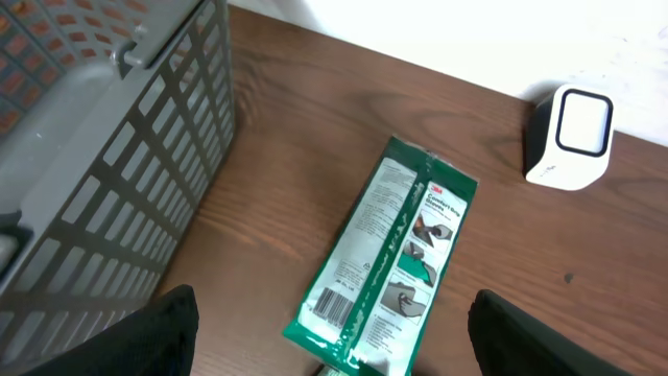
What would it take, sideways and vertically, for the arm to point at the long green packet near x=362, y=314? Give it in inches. 1.1 inches to the right / 8.3 inches down
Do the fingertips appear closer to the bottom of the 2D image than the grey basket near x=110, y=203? yes
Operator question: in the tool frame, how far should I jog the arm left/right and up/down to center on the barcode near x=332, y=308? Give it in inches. 0.2 inches to the left / 8.0 inches down
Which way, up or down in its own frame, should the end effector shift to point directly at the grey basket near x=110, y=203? down
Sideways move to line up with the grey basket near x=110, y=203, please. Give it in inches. 5.3 inches to the left
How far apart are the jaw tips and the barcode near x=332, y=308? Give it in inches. 11.2 inches
